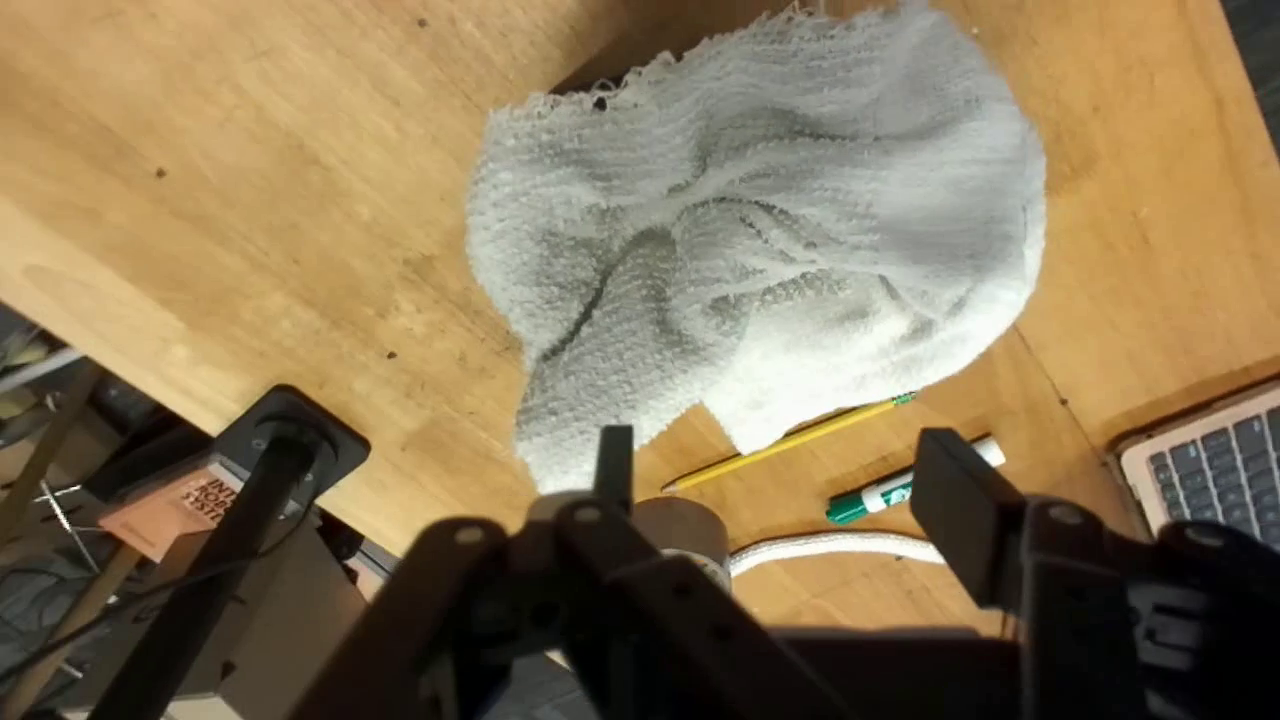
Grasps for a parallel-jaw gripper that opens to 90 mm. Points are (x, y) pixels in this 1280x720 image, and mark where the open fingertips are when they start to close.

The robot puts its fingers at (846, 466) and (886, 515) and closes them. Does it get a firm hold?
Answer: Yes

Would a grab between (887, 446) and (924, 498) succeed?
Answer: No

